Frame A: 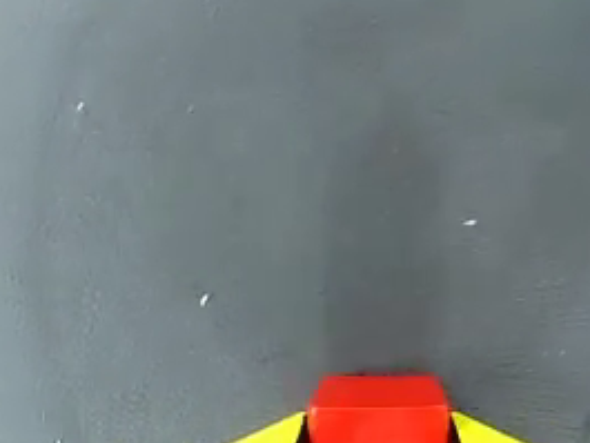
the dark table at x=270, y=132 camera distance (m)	0.132
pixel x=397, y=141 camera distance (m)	0.125
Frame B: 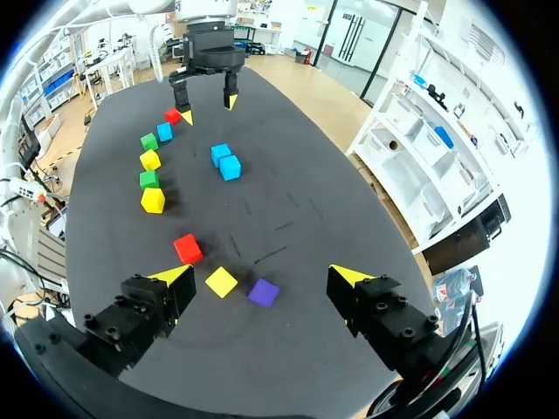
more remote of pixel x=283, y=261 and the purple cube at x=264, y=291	pixel x=283, y=261
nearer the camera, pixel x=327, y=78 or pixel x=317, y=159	pixel x=317, y=159
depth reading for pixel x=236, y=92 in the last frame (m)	0.320
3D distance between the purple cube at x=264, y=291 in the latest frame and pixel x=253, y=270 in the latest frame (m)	0.047
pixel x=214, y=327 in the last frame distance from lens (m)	0.202
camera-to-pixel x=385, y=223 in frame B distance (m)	0.350
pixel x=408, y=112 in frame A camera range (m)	0.126
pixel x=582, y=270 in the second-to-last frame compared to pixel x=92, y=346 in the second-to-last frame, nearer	pixel x=582, y=270 in the second-to-last frame
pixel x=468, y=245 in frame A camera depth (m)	0.119
